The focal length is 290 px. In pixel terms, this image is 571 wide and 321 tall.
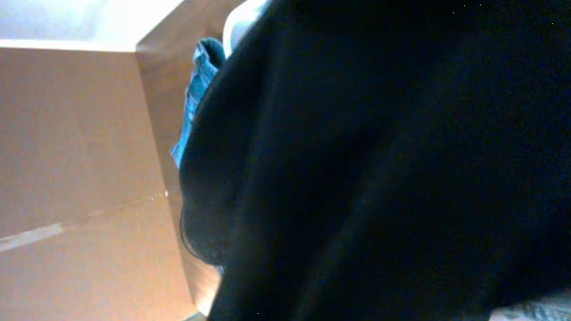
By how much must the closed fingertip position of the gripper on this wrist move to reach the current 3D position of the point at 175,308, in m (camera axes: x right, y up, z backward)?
(-0.328, -0.417, -0.780)

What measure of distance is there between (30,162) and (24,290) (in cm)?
29.0

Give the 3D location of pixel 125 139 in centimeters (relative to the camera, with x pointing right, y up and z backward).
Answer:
(-43.6, 5.6, -79.6)

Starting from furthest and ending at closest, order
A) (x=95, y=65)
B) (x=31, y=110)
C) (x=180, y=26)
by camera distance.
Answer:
(x=95, y=65) > (x=31, y=110) > (x=180, y=26)

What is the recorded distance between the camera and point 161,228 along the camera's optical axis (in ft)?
2.783

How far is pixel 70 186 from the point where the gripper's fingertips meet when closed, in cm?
81.2

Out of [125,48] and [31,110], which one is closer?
[31,110]

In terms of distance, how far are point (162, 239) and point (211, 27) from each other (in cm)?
62.1

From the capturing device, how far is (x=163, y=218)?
85.3 cm

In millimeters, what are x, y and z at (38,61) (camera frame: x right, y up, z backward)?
(-578, 234, -679)

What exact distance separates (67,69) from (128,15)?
0.833 ft

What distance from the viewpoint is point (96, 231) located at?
2.439 ft

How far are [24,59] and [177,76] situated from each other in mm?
363

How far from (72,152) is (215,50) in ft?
1.679

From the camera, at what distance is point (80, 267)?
719 mm

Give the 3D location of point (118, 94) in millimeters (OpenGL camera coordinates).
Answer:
(-451, 180, -787)

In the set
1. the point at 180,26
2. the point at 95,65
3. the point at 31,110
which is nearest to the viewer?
the point at 180,26

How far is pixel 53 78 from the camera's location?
69.7 cm

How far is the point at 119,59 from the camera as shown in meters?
0.790

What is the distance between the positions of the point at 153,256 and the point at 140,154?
295mm

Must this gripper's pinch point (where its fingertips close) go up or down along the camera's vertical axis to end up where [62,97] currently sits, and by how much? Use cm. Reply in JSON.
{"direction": "up", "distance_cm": 18.8}

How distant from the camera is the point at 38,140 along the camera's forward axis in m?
0.676

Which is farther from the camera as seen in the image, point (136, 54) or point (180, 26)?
point (136, 54)

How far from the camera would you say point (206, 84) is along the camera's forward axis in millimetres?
474

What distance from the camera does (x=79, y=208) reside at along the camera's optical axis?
723mm
